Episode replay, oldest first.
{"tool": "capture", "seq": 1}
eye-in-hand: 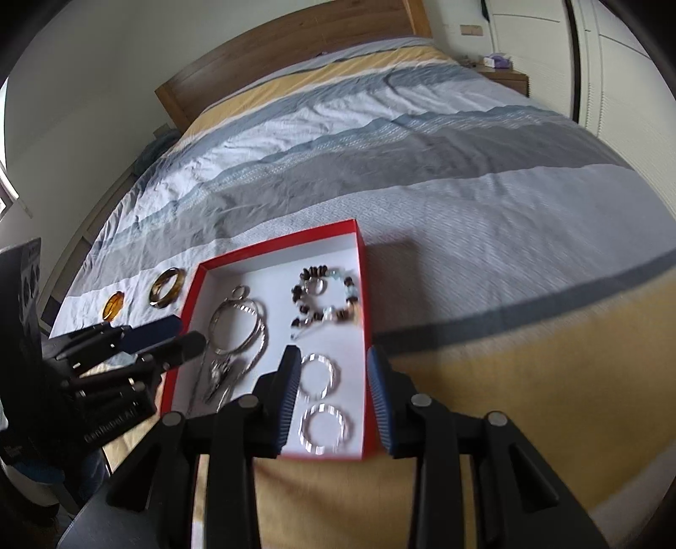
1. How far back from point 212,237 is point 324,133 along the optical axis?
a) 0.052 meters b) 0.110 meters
b
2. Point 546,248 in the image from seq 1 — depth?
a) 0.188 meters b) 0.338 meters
a
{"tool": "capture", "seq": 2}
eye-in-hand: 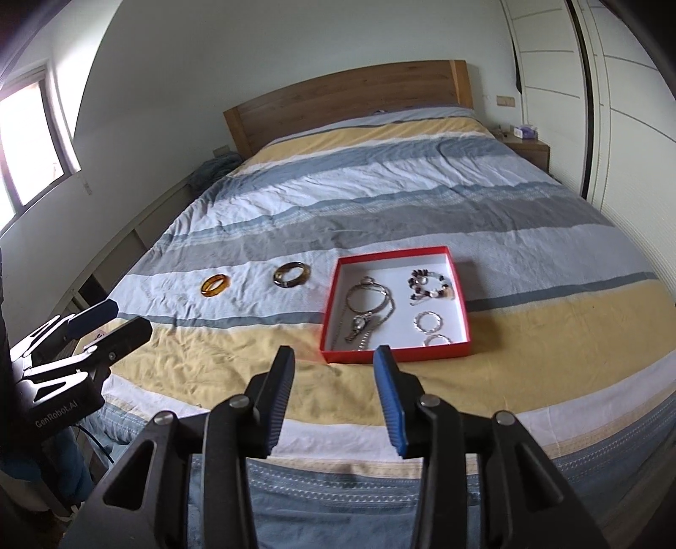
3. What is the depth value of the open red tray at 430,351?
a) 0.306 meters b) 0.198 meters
a
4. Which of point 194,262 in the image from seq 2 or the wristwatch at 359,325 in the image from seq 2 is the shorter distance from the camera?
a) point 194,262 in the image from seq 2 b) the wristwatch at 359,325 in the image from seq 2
b
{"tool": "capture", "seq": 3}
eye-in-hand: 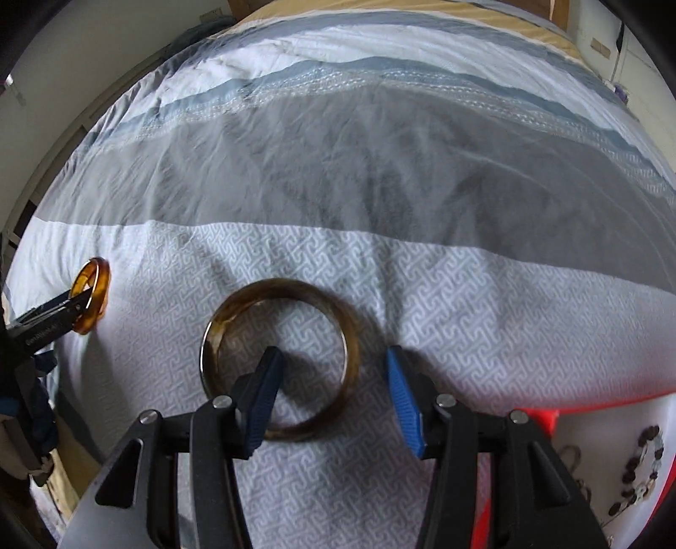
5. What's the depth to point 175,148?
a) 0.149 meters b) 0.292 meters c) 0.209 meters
c
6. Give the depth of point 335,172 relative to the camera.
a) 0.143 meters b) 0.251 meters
a
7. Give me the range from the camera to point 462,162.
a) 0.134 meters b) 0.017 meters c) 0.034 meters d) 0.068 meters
a
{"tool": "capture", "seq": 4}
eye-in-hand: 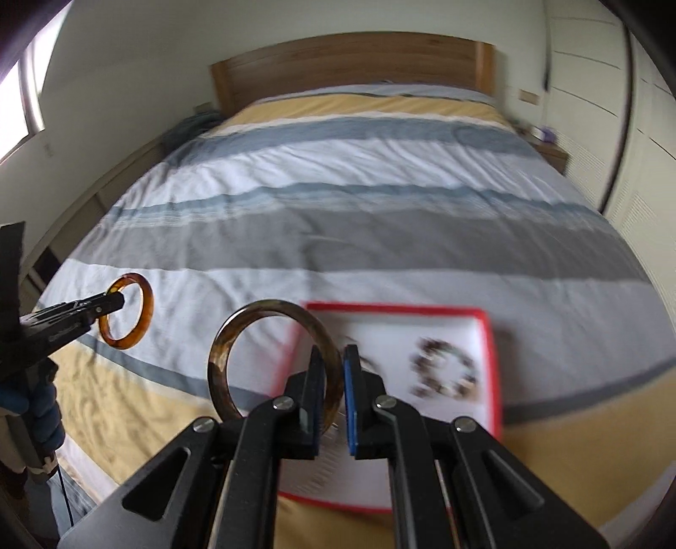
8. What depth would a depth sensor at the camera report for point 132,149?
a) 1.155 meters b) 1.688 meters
a
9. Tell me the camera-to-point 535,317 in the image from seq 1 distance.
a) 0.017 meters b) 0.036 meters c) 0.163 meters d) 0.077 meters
c
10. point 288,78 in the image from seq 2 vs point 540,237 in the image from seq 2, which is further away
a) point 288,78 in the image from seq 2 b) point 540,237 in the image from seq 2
a
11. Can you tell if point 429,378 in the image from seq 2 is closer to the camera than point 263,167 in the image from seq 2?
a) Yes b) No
a
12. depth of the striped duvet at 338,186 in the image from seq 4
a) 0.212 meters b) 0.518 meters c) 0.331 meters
b
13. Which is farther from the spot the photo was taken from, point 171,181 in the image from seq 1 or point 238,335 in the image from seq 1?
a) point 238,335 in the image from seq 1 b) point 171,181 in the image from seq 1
b
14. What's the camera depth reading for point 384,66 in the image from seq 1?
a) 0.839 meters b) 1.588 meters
a
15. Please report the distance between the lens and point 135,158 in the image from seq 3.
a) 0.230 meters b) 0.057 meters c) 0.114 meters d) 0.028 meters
a
